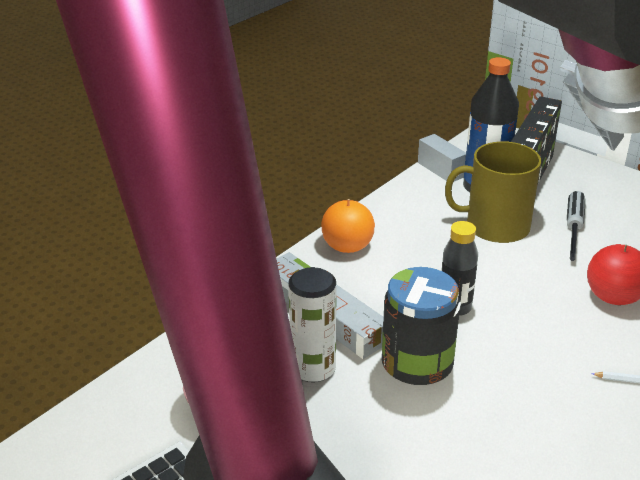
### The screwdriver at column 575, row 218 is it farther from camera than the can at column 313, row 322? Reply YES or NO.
YES.

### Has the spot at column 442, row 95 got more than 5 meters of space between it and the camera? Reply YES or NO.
NO.

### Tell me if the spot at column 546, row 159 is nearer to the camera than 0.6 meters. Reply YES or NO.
NO.

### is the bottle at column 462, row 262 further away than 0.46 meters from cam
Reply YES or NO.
YES.

